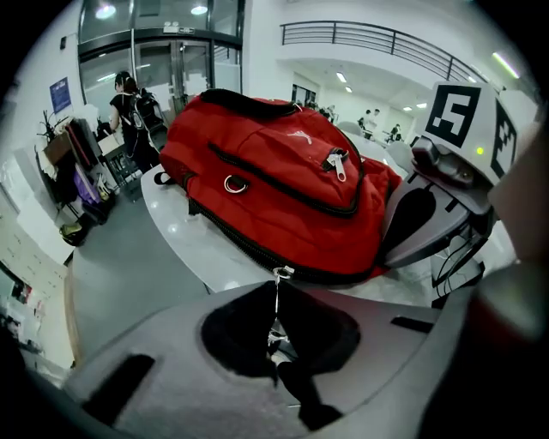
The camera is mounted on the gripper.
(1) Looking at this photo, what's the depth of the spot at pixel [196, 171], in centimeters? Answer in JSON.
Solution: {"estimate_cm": 15.1}
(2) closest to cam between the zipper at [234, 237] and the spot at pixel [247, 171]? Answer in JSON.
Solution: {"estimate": "zipper at [234, 237]"}
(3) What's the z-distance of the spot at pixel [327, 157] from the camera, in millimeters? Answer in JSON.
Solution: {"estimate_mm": 150}
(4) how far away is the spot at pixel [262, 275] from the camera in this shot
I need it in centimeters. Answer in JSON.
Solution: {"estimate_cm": 12.4}
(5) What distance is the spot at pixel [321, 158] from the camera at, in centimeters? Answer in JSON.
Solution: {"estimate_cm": 14.9}
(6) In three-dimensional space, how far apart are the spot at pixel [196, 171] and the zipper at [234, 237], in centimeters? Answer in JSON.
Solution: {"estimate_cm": 10.3}
